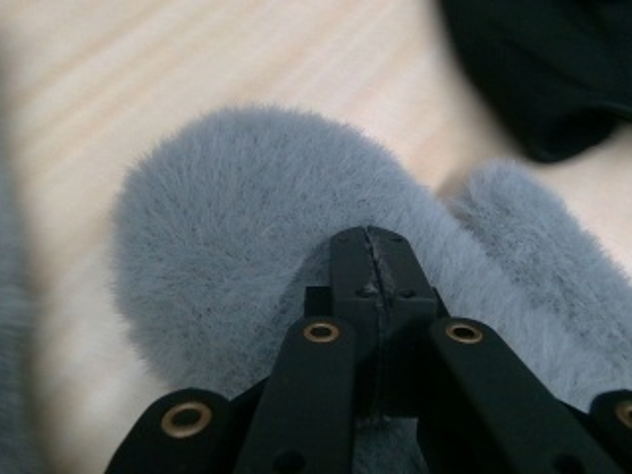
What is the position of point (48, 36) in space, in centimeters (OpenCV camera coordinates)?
(-9.2, -6.9, 14.9)

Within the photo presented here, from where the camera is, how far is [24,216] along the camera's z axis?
0.13m

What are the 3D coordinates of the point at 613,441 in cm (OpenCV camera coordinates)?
(3.7, 2.6, 5.2)

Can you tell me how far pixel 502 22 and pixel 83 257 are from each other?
162 millimetres

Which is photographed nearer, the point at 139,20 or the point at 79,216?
the point at 79,216

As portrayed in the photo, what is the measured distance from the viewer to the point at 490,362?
0.06 m

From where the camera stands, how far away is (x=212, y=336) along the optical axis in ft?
0.32

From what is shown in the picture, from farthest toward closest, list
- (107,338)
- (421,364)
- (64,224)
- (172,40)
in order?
(172,40) → (64,224) → (107,338) → (421,364)

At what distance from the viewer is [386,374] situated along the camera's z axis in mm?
79

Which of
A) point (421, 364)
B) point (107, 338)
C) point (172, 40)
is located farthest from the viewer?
point (172, 40)

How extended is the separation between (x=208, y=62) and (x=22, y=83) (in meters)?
0.06

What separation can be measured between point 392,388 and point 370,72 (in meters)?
0.11

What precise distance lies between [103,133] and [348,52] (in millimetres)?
88

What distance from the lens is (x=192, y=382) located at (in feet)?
0.32

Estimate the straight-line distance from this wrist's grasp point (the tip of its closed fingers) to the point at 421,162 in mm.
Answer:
43

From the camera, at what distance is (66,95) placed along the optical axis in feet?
0.47

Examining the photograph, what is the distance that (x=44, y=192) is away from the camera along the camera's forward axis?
13.3cm

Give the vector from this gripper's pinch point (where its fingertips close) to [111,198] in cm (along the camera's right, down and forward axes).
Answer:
(-6.8, -1.8, 0.4)

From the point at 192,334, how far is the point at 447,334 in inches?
2.28

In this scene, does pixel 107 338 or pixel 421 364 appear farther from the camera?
pixel 107 338

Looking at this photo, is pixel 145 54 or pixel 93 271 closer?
pixel 93 271

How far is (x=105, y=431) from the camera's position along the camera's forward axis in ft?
0.33

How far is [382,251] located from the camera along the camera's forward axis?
0.10 metres

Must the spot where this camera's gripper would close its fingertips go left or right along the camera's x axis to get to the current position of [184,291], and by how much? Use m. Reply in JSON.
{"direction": "left", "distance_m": 0.044}

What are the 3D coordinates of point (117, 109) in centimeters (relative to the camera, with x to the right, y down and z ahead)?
(-6.5, -4.2, 14.3)

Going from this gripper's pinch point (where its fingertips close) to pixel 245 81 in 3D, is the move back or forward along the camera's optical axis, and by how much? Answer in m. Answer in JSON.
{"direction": "forward", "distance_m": 0.033}
